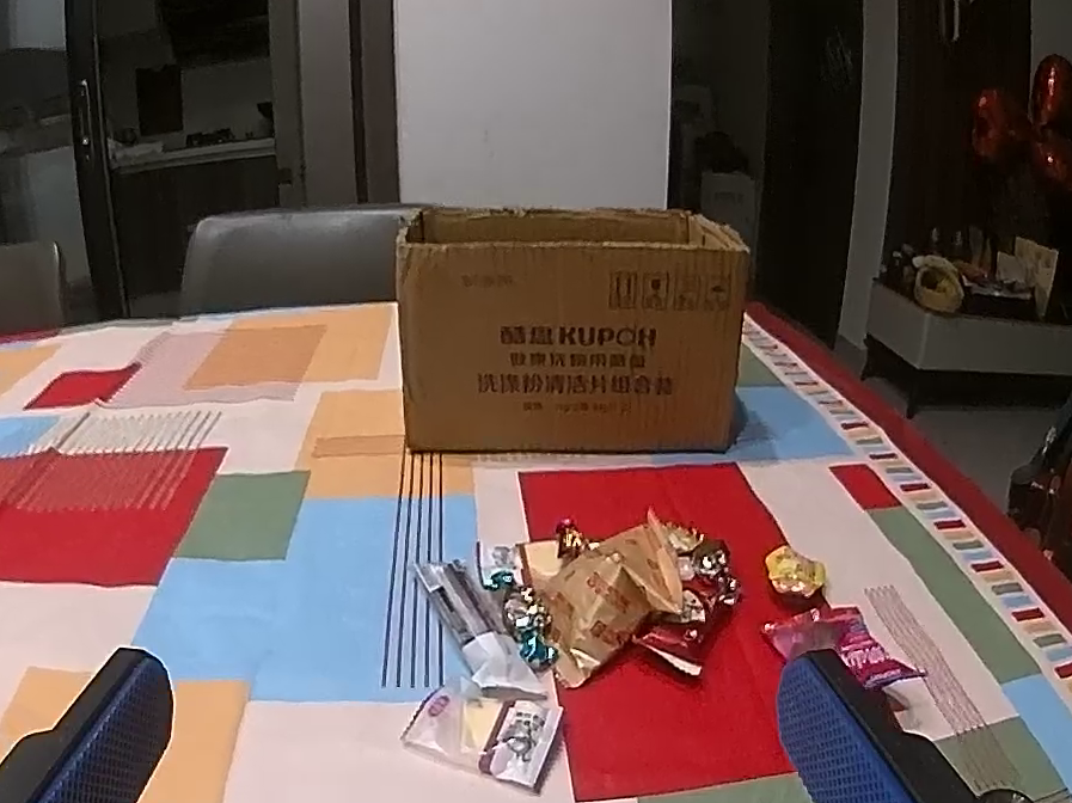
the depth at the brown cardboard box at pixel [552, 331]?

0.476 m.

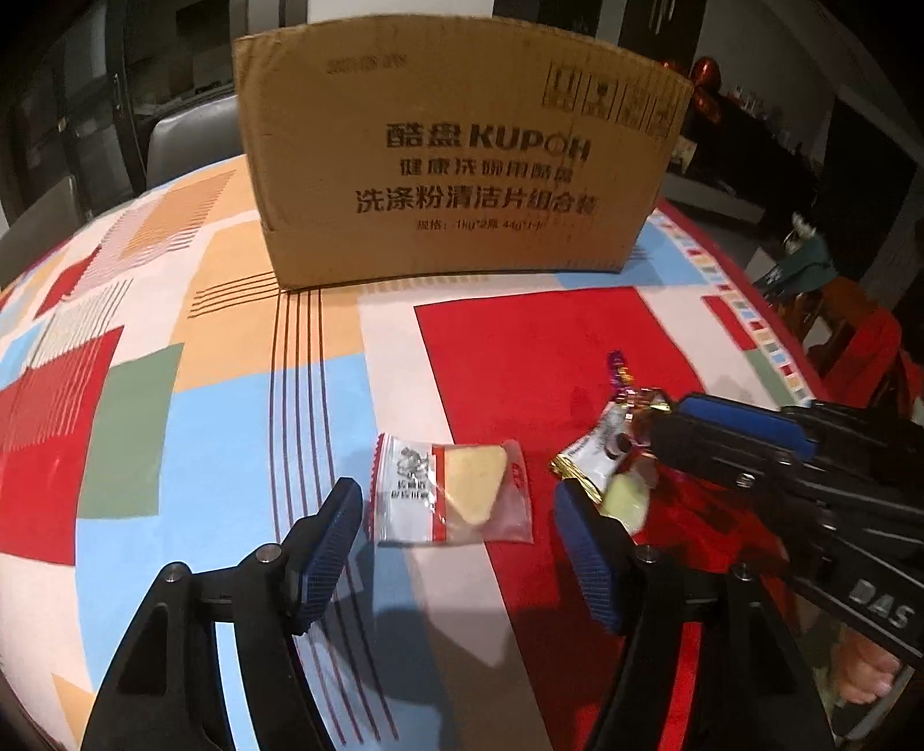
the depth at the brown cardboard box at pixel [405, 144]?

0.131 m.

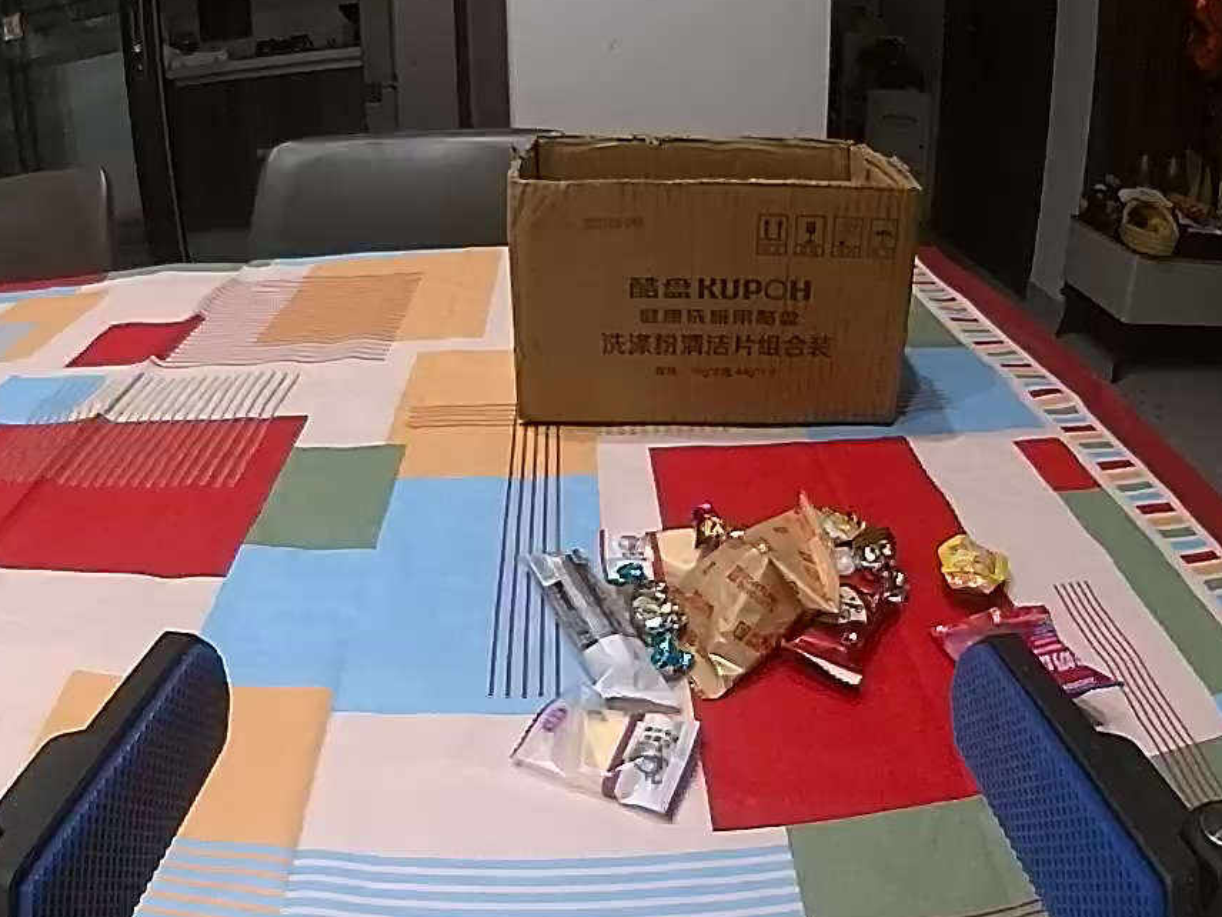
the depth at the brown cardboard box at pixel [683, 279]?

0.487 m.

